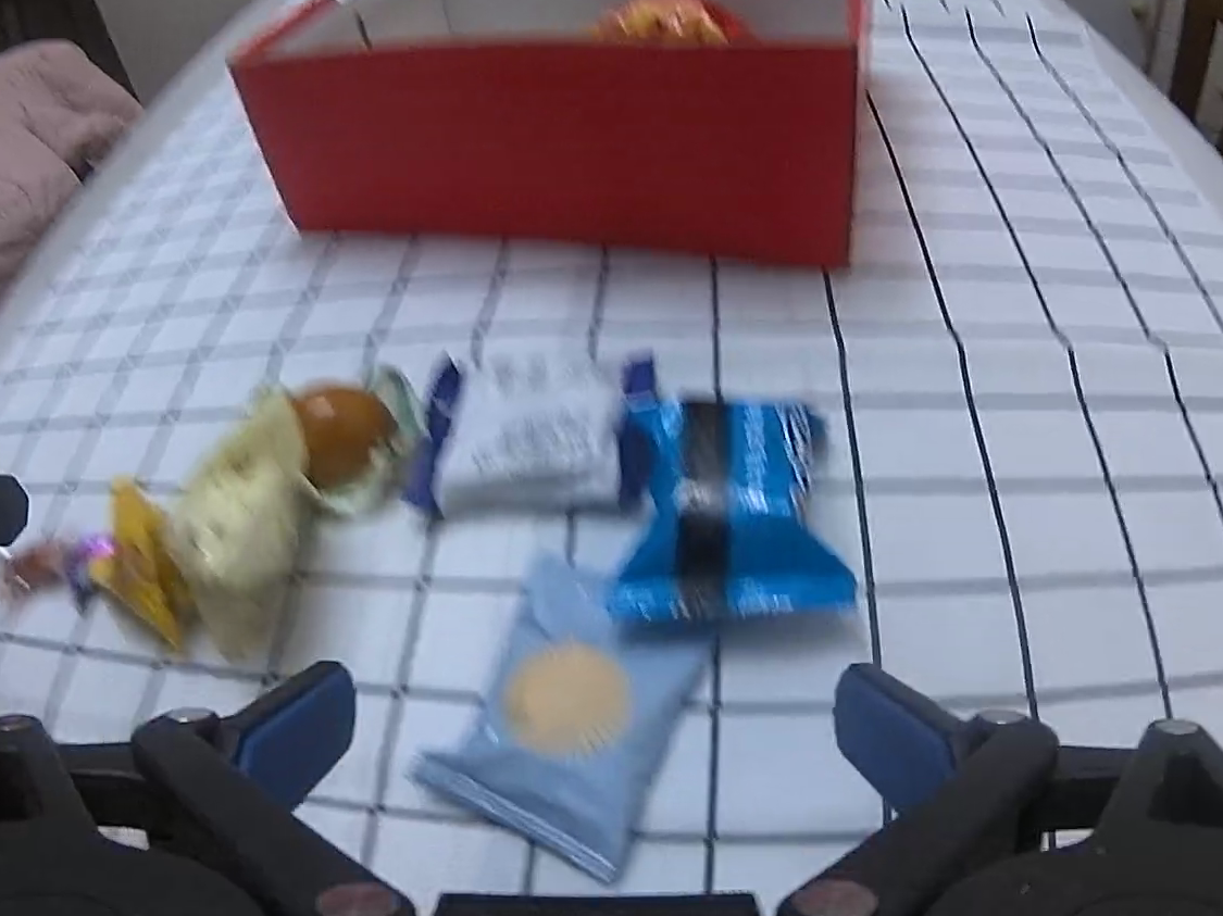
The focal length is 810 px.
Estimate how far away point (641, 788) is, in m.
0.21
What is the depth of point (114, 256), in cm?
43.1
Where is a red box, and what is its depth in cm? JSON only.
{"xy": [563, 157], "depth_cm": 31.6}
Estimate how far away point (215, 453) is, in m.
0.23
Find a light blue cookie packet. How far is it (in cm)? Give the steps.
Position in the image: (574, 711)
Edges: (496, 670), (661, 759)
Size in the image = √((661 - 496)² + (759 - 670)²) = 187 px
Physical size ≈ 5.3 cm
Depth = focal length × physical size / size in the image = 810 × 5.3 / 187 = 23.0 cm
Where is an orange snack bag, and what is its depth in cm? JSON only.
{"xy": [666, 21], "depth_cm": 37.4}
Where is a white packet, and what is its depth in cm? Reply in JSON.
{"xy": [531, 439], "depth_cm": 27.3}
